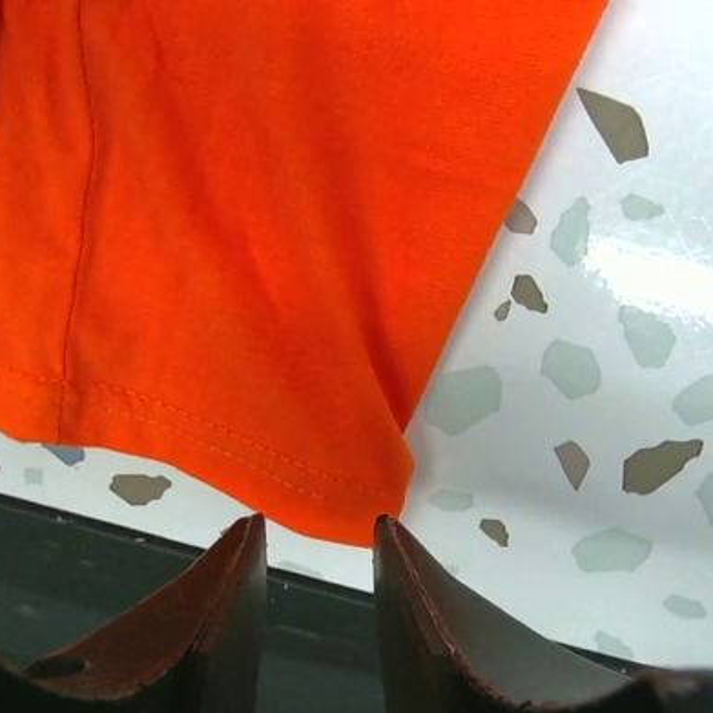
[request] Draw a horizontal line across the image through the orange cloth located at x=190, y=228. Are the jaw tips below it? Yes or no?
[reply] yes
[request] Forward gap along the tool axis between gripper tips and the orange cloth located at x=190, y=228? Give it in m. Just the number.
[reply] 0.061
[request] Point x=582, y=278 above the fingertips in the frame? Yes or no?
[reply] yes
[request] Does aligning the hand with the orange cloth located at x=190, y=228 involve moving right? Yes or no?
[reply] no
